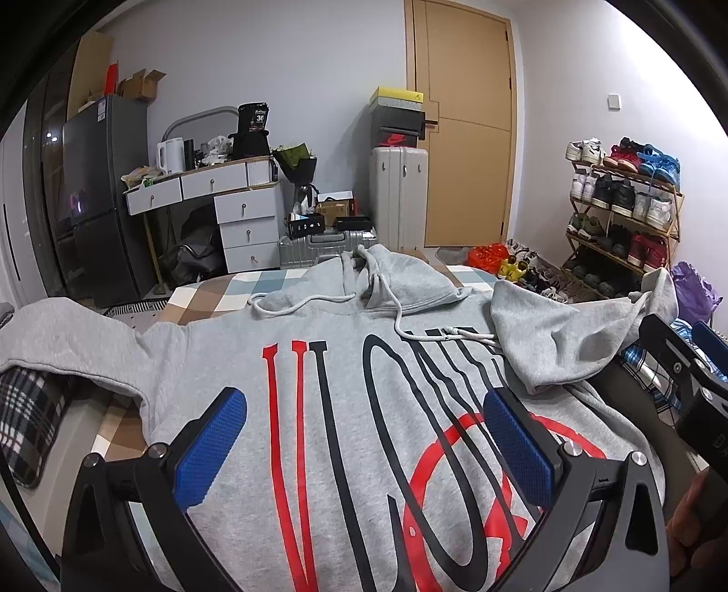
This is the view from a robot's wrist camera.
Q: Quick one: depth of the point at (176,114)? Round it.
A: The point at (176,114) is at a depth of 119 cm.
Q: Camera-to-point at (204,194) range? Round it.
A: The point at (204,194) lies at roughly 116 cm from the camera.
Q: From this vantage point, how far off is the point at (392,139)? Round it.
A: The distance between the lens and the point at (392,139) is 129 cm.
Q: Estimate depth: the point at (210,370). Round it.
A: As far as I can tell, the point at (210,370) is 32 cm from the camera.
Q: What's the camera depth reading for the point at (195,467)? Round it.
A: The point at (195,467) appears at a camera distance of 6 cm.
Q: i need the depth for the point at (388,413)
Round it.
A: The point at (388,413) is at a depth of 28 cm.
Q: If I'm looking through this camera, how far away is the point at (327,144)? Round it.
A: The z-distance from the camera to the point at (327,144) is 154 cm.
